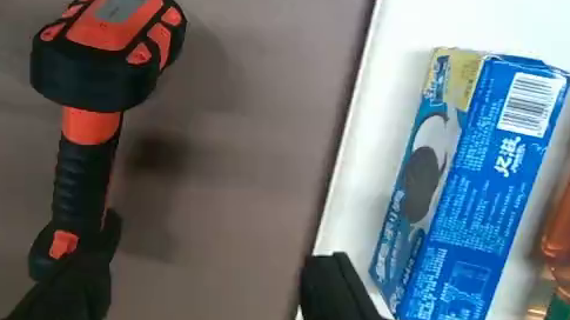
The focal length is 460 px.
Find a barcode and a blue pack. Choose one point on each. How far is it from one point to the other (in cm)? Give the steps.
Barcode: at (532, 93), depth ~ 25.4 cm
Blue pack: at (488, 111), depth ~ 25.9 cm
Difference in the image plane ~ 2.5 cm
Depth difference = 25.9 - 25.4 = 0.5 cm
Distance = sqrt(difference in the image plane**2 + depth difference**2) = sqrt(2.5**2 + 0.5**2) = 2.5 cm
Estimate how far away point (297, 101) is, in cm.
32.1
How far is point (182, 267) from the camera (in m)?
0.355
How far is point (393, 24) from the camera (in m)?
0.305
